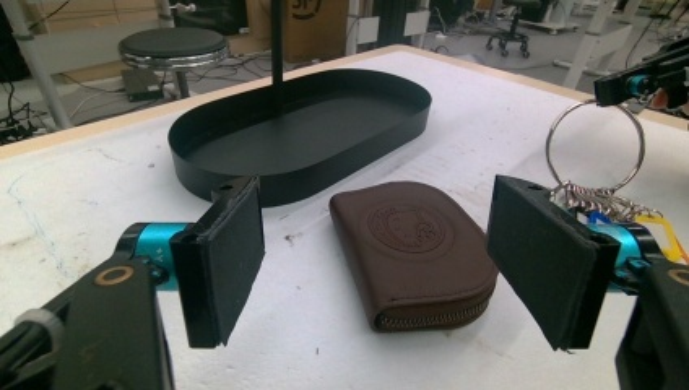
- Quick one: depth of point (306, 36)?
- 244.6 cm or so.
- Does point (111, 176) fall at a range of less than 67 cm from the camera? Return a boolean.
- true
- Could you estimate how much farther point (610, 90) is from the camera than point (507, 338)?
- Estimated 9.8 cm.
